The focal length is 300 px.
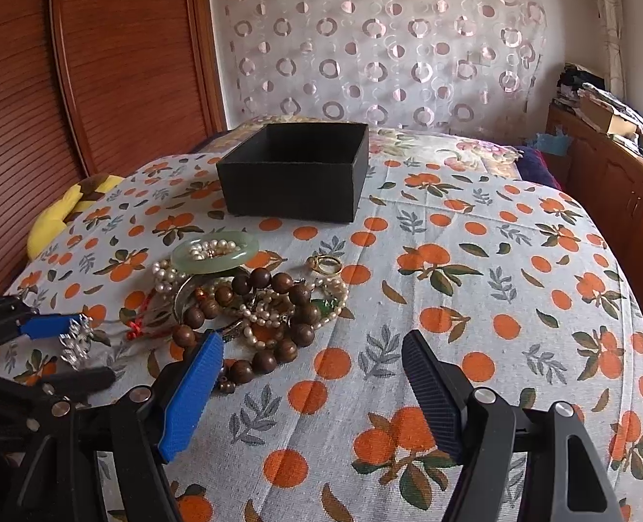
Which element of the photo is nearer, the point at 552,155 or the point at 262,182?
the point at 262,182

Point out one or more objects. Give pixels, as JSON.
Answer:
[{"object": "gold ring", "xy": [326, 263]}]

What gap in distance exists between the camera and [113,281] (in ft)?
0.732

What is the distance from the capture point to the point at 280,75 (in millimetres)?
1886

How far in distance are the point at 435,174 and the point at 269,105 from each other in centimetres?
211.7

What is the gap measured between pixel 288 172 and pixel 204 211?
0.379 feet

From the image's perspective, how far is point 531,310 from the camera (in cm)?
17.4

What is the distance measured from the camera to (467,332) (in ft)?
0.554

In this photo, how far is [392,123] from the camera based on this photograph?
1.935 metres

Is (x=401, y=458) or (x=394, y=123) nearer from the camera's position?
(x=401, y=458)

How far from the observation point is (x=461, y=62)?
4.881 feet

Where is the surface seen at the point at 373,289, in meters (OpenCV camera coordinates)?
(0.036, 0.020, 0.202)

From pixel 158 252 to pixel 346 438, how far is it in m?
0.226

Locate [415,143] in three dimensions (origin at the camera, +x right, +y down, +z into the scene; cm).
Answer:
(39.3, -48.7, 113.8)

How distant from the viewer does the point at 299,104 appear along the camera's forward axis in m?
2.010

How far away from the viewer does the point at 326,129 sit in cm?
32.5

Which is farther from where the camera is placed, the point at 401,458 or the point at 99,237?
the point at 99,237

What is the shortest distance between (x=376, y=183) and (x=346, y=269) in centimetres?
14.1
